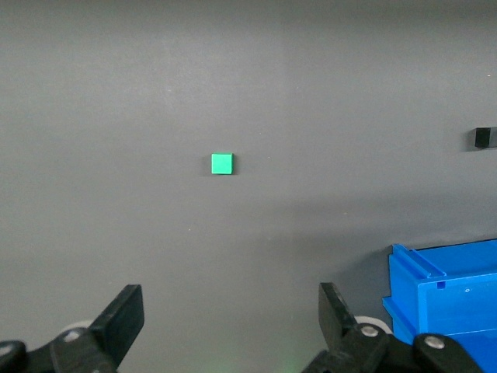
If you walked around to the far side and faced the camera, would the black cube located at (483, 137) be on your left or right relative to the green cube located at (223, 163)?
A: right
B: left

B

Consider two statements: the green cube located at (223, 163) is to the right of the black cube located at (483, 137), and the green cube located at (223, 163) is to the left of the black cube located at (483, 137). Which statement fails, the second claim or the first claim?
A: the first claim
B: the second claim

A

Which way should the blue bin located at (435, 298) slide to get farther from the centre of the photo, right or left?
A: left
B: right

B

